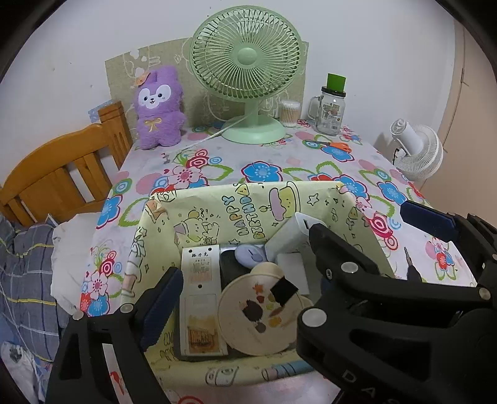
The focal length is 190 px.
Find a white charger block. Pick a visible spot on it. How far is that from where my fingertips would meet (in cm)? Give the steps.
Where the fingertips would meet: pixel (250, 267), depth ~ 13.1 cm
White charger block: pixel (292, 235), depth ~ 17.5 cm
Forward = object depth - fingertip depth = 17.5 - 13.1 = 4.4 cm
Right of the fingertips ~ 3.9 cm
Down from the fingertips ~ -1.8 cm
Distance = sqrt(forward**2 + right**2 + down**2) = sqrt(4.4**2 + 3.9**2 + (-1.8)**2) = 6.1 cm
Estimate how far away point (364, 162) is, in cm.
40.2
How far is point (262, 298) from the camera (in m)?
0.14
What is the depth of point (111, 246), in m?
0.23
